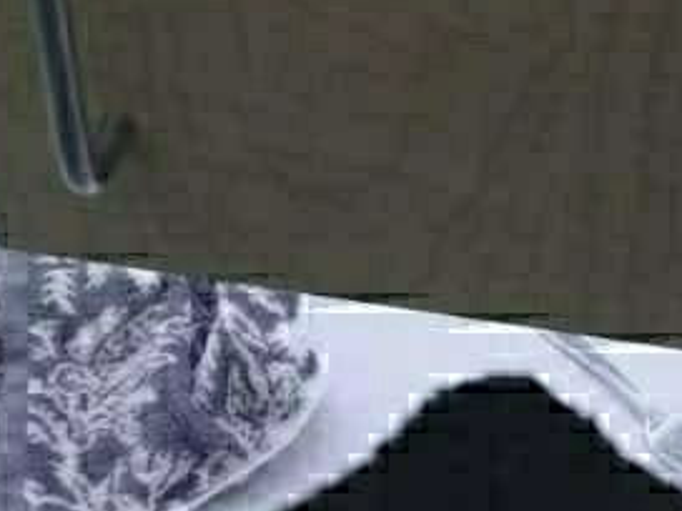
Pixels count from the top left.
Is the separation between point (126, 334) and the camera under 60 inches? (Y/N) Y.
At what distance from the camera does the fork at (640, 412) appear? About 29.3 inches.
Give me the depth of the cloth at (66, 387). I'd estimate 29.1 inches.
How far into the scene is point (452, 274), counting from the camera? 14.8 inches or so.
